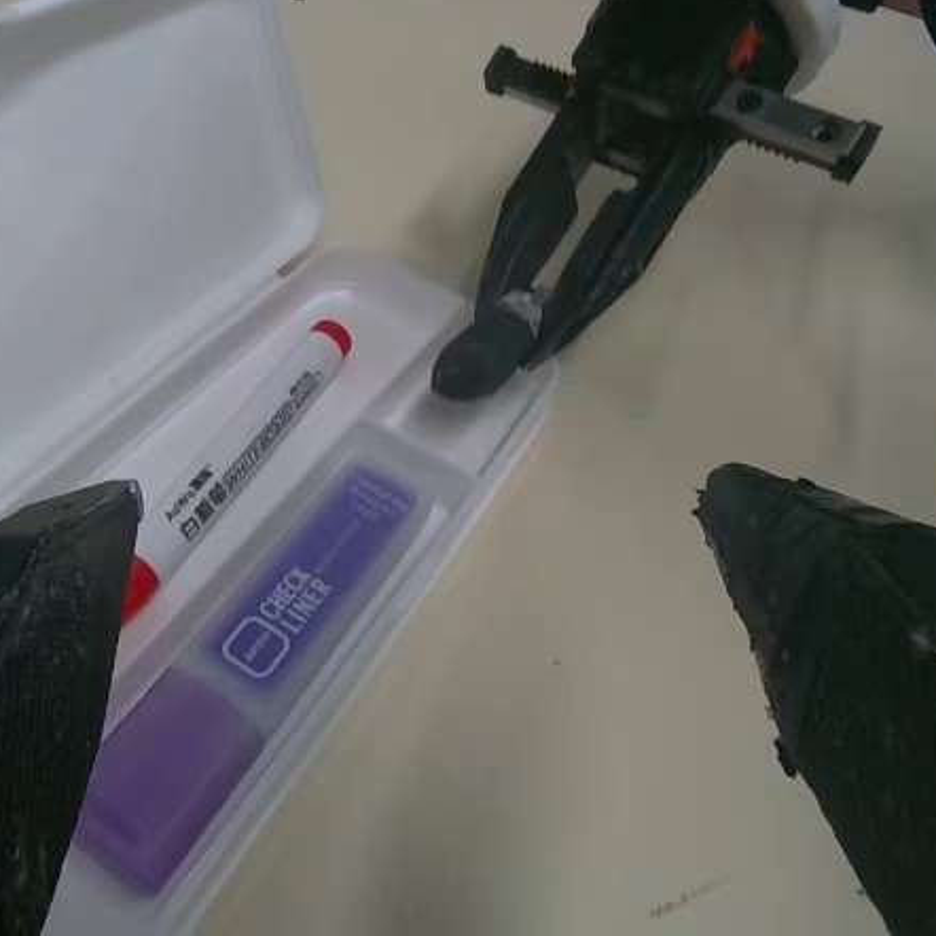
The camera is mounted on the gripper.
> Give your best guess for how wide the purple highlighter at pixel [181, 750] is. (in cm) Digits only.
2.5
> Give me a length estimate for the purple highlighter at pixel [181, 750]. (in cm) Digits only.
10.3
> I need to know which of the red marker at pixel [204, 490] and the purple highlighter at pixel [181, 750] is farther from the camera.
red marker
